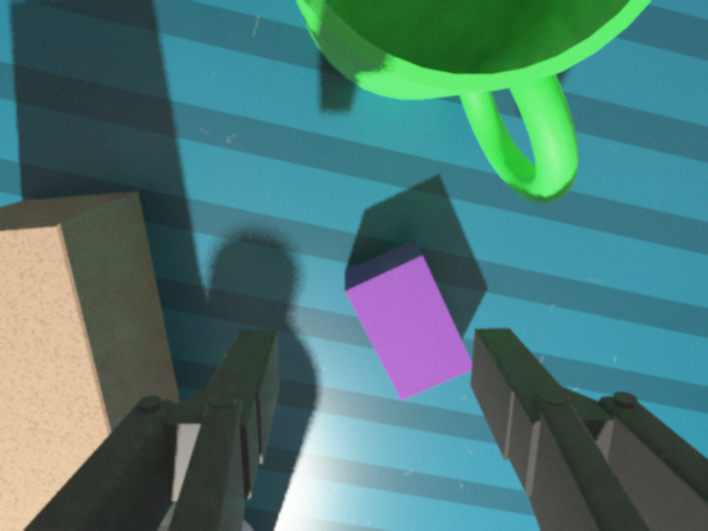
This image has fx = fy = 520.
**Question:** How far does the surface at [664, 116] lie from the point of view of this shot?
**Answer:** approx. 20.2cm

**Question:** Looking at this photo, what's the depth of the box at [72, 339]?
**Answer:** approx. 15.7cm

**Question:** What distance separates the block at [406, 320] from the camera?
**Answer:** approx. 19.8cm

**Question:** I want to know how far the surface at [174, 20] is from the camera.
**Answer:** approx. 18.9cm

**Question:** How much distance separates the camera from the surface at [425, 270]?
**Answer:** approx. 19.2cm

